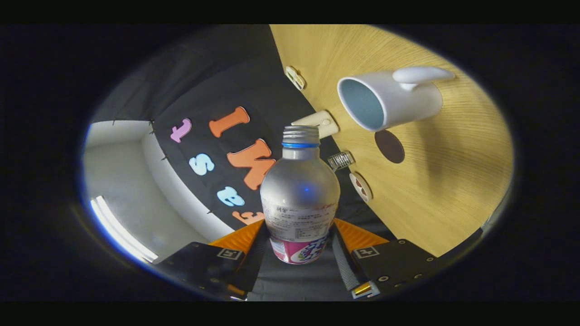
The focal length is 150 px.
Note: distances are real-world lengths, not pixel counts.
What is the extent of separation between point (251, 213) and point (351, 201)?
801 mm

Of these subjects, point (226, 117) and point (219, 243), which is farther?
point (226, 117)

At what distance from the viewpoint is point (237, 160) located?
34.15 inches

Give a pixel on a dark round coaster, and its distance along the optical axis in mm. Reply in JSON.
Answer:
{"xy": [390, 146], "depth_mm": 265}

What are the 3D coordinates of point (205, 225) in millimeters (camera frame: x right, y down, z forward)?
(-869, 645, 1186)

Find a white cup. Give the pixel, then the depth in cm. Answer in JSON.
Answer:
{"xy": [390, 99], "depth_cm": 8.2}

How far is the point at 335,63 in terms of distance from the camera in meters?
0.23

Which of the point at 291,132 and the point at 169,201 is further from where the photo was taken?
the point at 169,201

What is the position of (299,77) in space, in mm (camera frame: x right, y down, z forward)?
(23, -397, 458)

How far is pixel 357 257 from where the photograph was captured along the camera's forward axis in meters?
0.07

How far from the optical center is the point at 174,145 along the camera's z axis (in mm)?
755

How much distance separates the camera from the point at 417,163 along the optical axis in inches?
7.66

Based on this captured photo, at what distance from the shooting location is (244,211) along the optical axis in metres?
1.07

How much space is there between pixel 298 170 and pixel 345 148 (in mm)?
575

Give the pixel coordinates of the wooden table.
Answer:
[435,190]

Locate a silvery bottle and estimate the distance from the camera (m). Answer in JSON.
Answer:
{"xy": [300, 194], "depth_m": 0.090}

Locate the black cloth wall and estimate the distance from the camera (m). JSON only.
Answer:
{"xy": [204, 103], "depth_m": 0.670}

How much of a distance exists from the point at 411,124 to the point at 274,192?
22.4 cm

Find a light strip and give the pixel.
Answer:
(118, 231)

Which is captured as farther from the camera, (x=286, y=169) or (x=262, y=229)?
(x=262, y=229)

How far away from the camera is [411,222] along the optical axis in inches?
11.53

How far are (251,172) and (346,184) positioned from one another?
2.183ft

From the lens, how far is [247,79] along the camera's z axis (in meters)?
0.64
